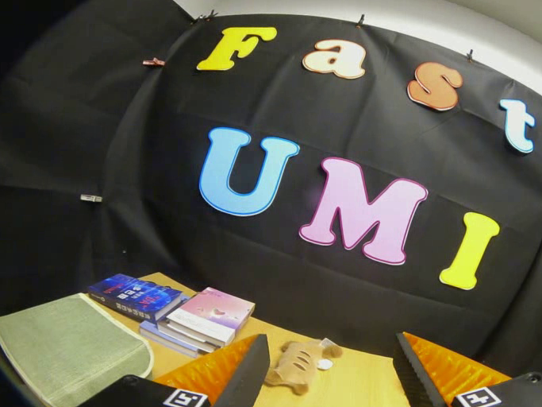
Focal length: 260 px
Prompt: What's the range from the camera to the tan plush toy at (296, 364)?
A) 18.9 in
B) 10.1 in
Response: A

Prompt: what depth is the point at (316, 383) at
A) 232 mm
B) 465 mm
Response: B

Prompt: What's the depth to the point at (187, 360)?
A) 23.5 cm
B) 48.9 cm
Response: B

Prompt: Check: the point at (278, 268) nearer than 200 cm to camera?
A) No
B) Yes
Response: B

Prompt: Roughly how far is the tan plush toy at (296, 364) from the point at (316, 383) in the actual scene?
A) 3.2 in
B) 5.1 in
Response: A

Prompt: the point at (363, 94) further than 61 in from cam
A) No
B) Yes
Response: A

